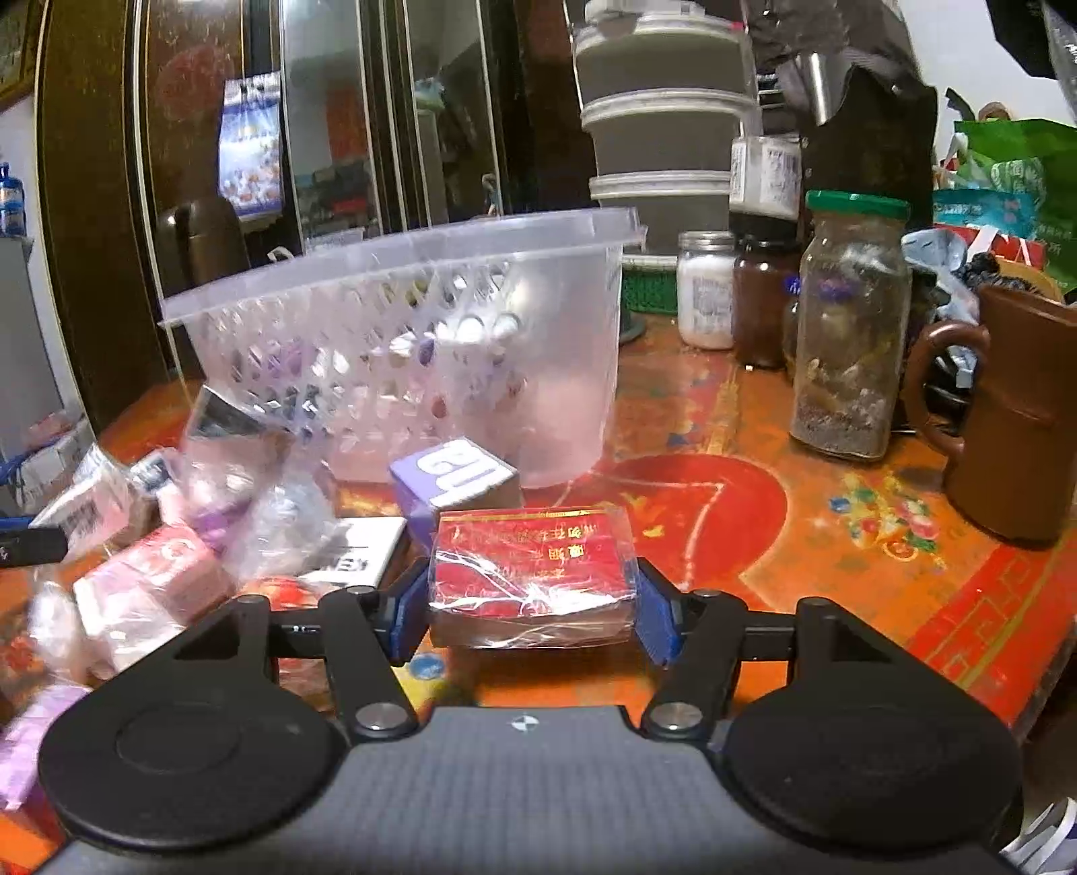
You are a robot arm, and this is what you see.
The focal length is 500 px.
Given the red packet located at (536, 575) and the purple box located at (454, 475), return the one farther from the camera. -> the purple box
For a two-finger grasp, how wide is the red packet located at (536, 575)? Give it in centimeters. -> 5.3 cm
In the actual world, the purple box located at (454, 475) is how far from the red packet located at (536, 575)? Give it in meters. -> 0.079 m
